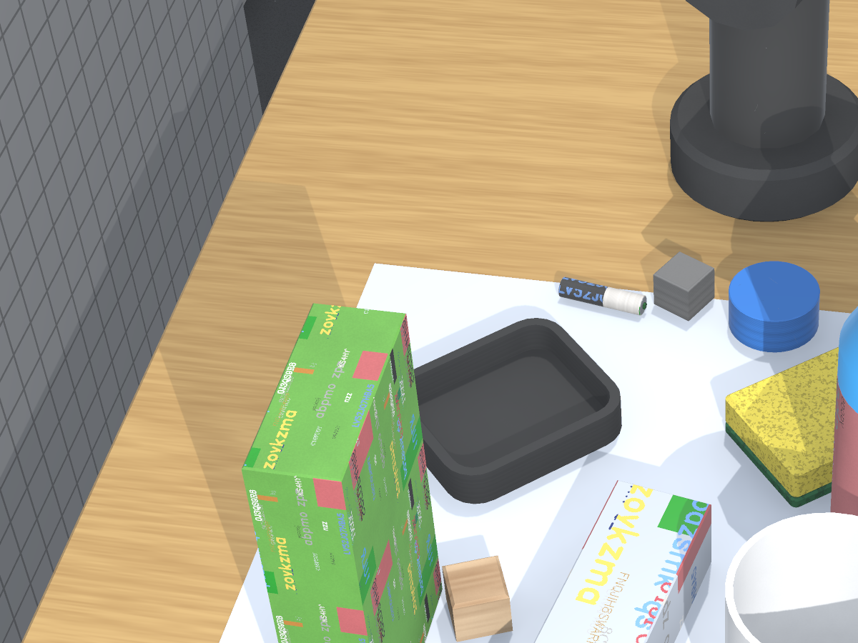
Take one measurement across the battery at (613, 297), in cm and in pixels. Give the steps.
True size ≈ 4.6 cm
Edge pixels: (559, 285), (647, 306)
Apparent size = √((647 − 559)² + (306 − 285)²) = 90 px
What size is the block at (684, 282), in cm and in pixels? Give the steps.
True size ≈ 2.9 cm
Edge pixels: (670, 311), (696, 260)
Apparent size = √((696 − 670)² + (311 − 260)²) = 57 px
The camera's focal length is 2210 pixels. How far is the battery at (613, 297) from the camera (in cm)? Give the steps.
Distance from the camera = focal length × true size ÷ apparent size = 2210 × 4.6 ÷ 90 = 113.0 cm
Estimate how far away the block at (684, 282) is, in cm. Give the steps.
Distance from the camera = focal length × true size ÷ apparent size = 2210 × 2.9 ÷ 57 = 112.4 cm
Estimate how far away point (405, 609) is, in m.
0.928
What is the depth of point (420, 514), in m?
0.934
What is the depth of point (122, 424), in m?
1.088
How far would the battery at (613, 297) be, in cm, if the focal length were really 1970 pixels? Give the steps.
Distance from the camera = focal length × true size ÷ apparent size = 1970 × 4.6 ÷ 90 = 100.7 cm
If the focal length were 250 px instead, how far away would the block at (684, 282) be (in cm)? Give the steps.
Distance from the camera = focal length × true size ÷ apparent size = 250 × 2.9 ÷ 57 = 12.7 cm
